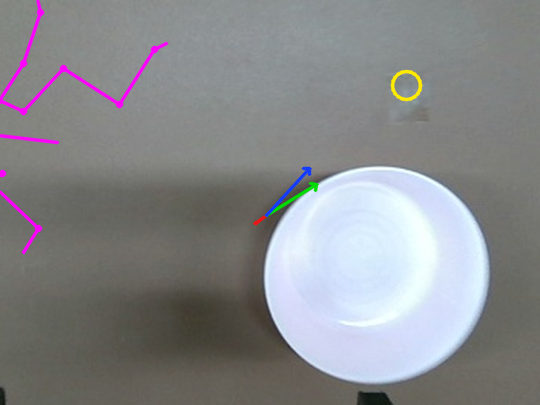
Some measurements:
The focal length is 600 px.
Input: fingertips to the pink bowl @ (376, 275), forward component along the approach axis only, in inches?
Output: The pink bowl @ (376, 275) is 7.8 inches ahead.
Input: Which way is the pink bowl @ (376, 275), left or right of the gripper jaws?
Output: It's right for the pink bowl @ (376, 275).
